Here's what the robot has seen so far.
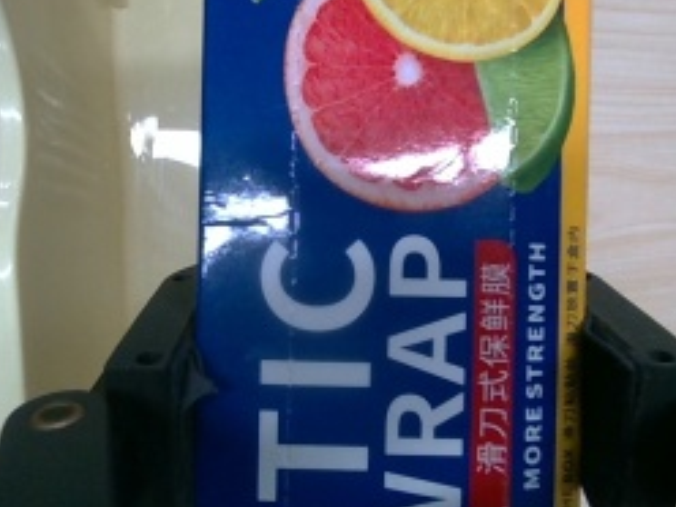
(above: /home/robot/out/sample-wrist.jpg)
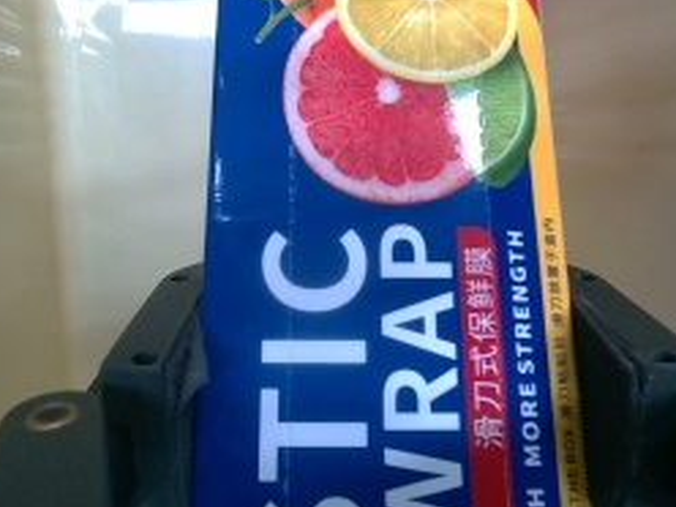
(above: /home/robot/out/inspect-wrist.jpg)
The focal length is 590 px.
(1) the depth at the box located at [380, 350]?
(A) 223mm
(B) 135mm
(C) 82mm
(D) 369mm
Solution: C
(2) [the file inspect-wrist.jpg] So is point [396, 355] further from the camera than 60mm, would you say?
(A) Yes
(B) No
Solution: A
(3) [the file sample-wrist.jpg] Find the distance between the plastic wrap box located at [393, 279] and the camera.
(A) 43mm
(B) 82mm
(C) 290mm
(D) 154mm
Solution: B
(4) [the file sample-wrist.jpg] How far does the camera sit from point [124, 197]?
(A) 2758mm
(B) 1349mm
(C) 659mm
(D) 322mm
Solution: D
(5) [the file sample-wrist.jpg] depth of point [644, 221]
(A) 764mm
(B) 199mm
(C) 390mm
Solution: C
